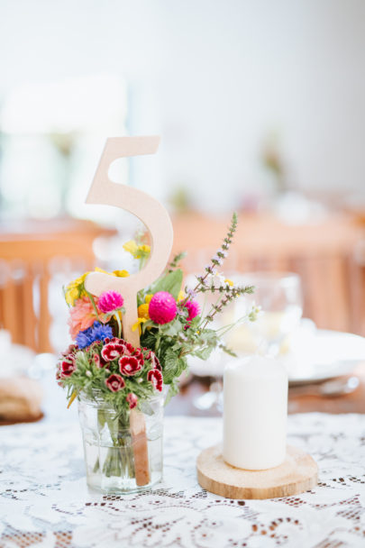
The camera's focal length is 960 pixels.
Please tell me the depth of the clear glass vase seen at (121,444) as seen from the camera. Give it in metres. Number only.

0.932

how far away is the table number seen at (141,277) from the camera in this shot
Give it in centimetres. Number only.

95.1

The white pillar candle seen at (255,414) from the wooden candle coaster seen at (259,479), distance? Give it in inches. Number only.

2.5

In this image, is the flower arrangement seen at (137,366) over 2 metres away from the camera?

no

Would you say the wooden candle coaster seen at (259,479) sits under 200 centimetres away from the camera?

yes

